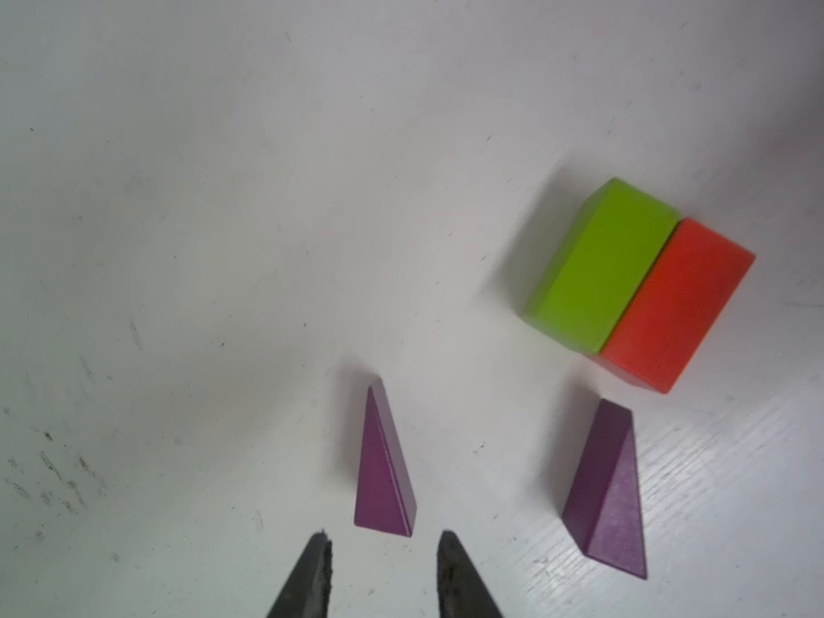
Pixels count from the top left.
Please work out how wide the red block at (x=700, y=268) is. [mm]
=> about 29 mm
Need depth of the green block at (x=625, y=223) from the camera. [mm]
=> about 150 mm
